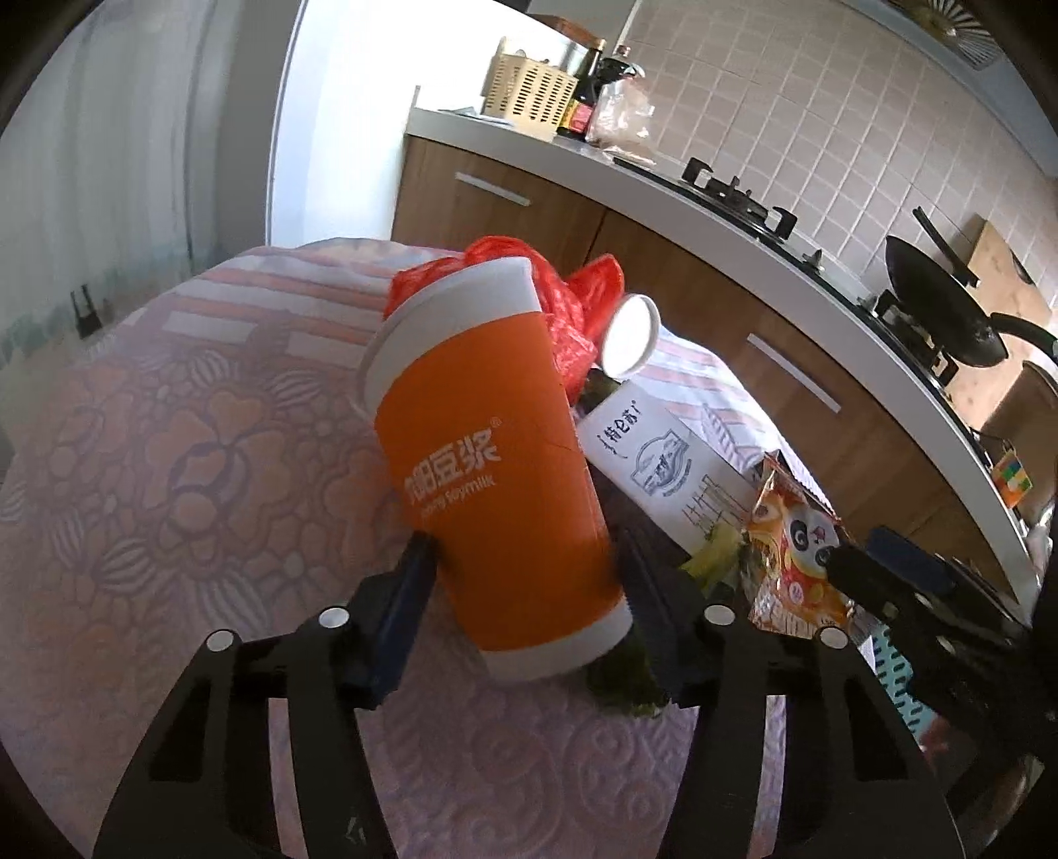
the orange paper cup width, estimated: 5.3 cm
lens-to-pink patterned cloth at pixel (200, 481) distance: 13.1 cm
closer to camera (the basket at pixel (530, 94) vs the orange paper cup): the orange paper cup
